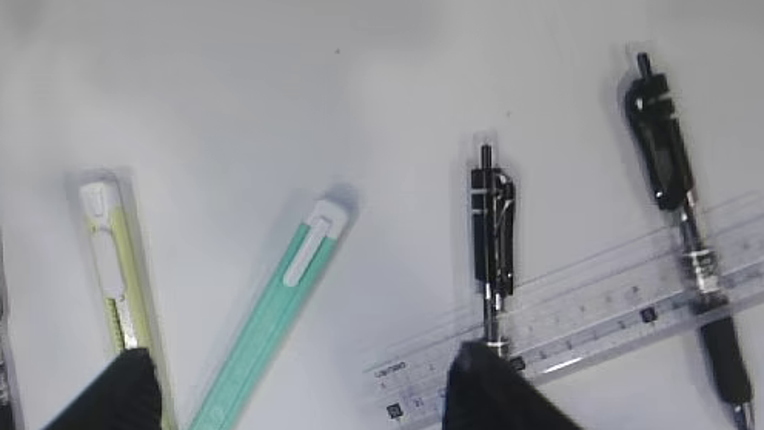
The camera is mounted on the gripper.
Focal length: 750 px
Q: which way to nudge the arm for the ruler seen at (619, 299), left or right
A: right
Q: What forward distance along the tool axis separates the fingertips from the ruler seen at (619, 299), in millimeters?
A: 136
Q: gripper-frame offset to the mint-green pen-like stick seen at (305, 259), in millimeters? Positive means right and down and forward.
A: (6, 66, 159)
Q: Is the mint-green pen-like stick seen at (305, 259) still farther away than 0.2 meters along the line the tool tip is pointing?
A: no
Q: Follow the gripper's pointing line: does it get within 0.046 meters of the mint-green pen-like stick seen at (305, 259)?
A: no
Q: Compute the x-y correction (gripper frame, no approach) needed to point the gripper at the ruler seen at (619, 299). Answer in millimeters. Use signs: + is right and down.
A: (120, 72)
